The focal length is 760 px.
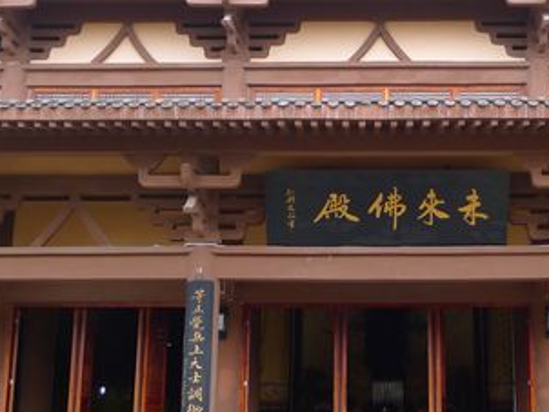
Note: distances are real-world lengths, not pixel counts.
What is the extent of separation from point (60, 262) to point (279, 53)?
483cm

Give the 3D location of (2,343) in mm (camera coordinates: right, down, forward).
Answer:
(-4058, 2122, 12137)

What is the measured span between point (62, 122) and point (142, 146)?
0.99 metres

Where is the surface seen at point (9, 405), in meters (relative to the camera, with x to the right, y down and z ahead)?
(-4.02, 3.10, 12.21)

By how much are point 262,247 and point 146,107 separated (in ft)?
7.45

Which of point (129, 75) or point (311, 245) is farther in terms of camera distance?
point (129, 75)

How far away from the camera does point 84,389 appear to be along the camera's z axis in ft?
39.9

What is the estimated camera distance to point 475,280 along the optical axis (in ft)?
32.2

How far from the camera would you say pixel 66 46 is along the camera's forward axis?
1349 cm

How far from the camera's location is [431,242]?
10.1m

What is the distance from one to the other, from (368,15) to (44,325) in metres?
7.28

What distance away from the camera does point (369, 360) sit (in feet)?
45.0

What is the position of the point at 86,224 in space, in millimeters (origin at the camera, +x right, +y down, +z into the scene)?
(-2623, 290, 11394)

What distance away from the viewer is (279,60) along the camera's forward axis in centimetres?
1273

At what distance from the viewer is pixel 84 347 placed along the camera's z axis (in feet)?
40.5

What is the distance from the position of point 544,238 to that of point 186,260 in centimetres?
489

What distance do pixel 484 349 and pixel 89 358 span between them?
662 cm

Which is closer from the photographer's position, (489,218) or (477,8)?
(489,218)

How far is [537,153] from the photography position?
31.6 ft

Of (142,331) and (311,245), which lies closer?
(311,245)

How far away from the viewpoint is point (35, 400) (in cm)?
1268
